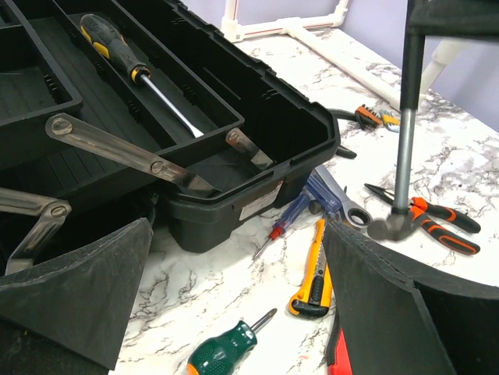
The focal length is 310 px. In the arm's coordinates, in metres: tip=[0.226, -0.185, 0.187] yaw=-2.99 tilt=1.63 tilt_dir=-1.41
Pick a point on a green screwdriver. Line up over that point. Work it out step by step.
Green screwdriver: pixel (226, 351)
Going straight down, the gripper lands at: (213, 333)
Error right in the image: about 0.012 m
Error up in the image: about -0.015 m
Image right, in the arm's axes = (cos(yaw), sin(yaw)) = (cos(-2.99), sin(-2.99)) = (-0.989, -0.151)
Image up, in the arm's axes = (-sin(yaw), cos(yaw)) = (0.151, -0.989)
Move = error right * image right + error up * image up = 0.012 * (-0.989, -0.151) + (-0.015) * (0.151, -0.989) = (-0.014, 0.013) m
Goal = tip + move = (0.226, -0.185) + (-0.014, 0.013) = (0.212, -0.172) m
Length of the move = sqrt((-0.014)^2 + 0.013^2) = 0.019 m
Lined up already (within 0.02 m)? 0.019 < 0.02, so yes
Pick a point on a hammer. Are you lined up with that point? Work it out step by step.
Hammer: pixel (405, 124)
Going straight down, the gripper lands at: (213, 333)
Error right in the image: about 0.149 m
Error up in the image: about 0.138 m
Image right, in the arm's axes = (cos(yaw), sin(yaw)) = (cos(-2.99), sin(-2.99)) = (-0.989, -0.151)
Image up, in the arm's axes = (-sin(yaw), cos(yaw)) = (0.151, -0.989)
Move = error right * image right + error up * image up = 0.149 * (-0.989, -0.151) + 0.138 * (0.151, -0.989) = (-0.127, -0.159) m
Goal = tip + move = (0.226, -0.185) + (-0.127, -0.159) = (0.099, -0.344) m
Length of the move = sqrt((-0.127)^2 + (-0.159)^2) = 0.203 m
Lined up (within 0.02 m)? 0.203 >= 0.02, so no
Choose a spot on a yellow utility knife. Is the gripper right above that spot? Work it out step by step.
Yellow utility knife: pixel (314, 274)
Going straight down, the gripper lands at: (213, 333)
Error right in the image: about 0.101 m
Error up in the image: about 0.066 m
Image right, in the arm's axes = (cos(yaw), sin(yaw)) = (cos(-2.99), sin(-2.99)) = (-0.989, -0.151)
Image up, in the arm's axes = (-sin(yaw), cos(yaw)) = (0.151, -0.989)
Move = error right * image right + error up * image up = 0.101 * (-0.989, -0.151) + 0.066 * (0.151, -0.989) = (-0.090, -0.081) m
Goal = tip + move = (0.226, -0.185) + (-0.090, -0.081) = (0.136, -0.266) m
Length of the move = sqrt((-0.090)^2 + (-0.081)^2) = 0.121 m
Lined up (within 0.02 m)? 0.121 >= 0.02, so no
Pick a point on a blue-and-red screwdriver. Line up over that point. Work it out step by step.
Blue-and-red screwdriver: pixel (291, 212)
Going straight down, the gripper lands at: (213, 333)
Error right in the image: about 0.085 m
Error up in the image: about 0.149 m
Image right, in the arm's axes = (cos(yaw), sin(yaw)) = (cos(-2.99), sin(-2.99)) = (-0.989, -0.151)
Image up, in the arm's axes = (-sin(yaw), cos(yaw)) = (0.151, -0.989)
Move = error right * image right + error up * image up = 0.085 * (-0.989, -0.151) + 0.149 * (0.151, -0.989) = (-0.062, -0.160) m
Goal = tip + move = (0.226, -0.185) + (-0.062, -0.160) = (0.164, -0.345) m
Length of the move = sqrt((-0.062)^2 + (-0.160)^2) = 0.172 m
Lined up already (within 0.02 m)? 0.172 >= 0.02, so no
